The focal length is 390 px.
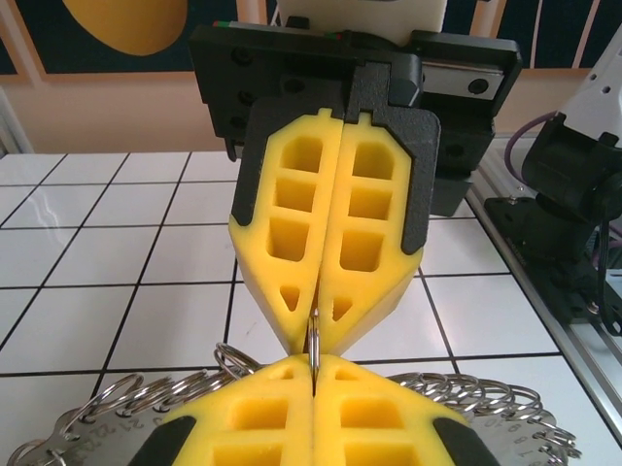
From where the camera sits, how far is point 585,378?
320 millimetres

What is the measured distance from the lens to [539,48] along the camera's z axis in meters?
0.598

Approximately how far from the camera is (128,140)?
2.192ft

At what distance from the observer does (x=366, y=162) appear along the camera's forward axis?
0.109m

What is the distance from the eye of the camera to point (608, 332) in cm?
35.6

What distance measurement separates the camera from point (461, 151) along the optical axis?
14.0 centimetres

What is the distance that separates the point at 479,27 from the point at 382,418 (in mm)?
656

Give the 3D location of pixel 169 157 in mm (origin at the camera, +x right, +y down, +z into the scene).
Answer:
(-222, -123, 611)

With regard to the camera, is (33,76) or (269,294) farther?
(33,76)

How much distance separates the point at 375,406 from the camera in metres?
0.072

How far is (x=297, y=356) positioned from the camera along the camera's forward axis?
8.9 centimetres

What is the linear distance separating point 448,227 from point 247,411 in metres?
0.446

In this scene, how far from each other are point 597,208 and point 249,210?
0.365m

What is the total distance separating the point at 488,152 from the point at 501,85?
22.04 inches

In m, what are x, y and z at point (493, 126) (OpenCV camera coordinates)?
(0.064, -0.038, 0.133)

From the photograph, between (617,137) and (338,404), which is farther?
(617,137)
